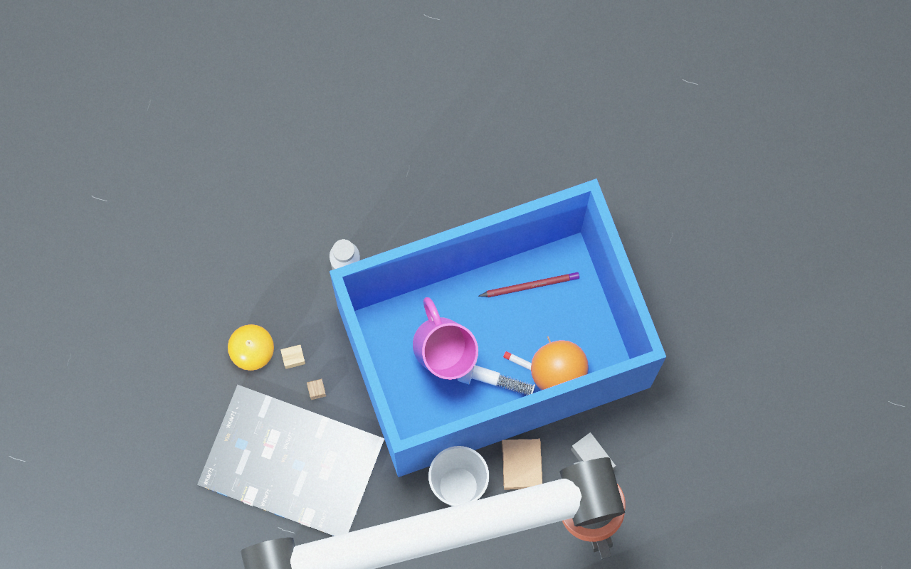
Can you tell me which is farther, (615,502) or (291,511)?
(291,511)

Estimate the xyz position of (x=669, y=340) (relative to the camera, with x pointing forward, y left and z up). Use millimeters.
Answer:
(2948, -306, -80)

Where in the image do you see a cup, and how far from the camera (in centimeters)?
(458,475), 289.7 centimeters

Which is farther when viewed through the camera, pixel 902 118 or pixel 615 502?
pixel 902 118

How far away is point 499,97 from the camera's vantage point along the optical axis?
3032 mm

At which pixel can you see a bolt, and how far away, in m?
(496, 380), 2.902 m

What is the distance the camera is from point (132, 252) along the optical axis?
2.975 metres

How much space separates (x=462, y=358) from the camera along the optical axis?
2.894 metres

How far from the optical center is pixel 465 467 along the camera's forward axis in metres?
2.890

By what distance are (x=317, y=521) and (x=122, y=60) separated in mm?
745

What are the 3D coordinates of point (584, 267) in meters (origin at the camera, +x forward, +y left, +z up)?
(2.969, -0.186, 0.024)

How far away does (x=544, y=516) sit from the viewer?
2.480m

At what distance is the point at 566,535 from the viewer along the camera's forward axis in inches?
113.48

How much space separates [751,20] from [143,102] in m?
0.907

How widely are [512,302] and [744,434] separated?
14.86 inches

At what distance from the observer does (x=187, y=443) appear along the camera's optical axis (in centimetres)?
291.1

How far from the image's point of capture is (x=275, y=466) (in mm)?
2892

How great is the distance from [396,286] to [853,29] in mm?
791
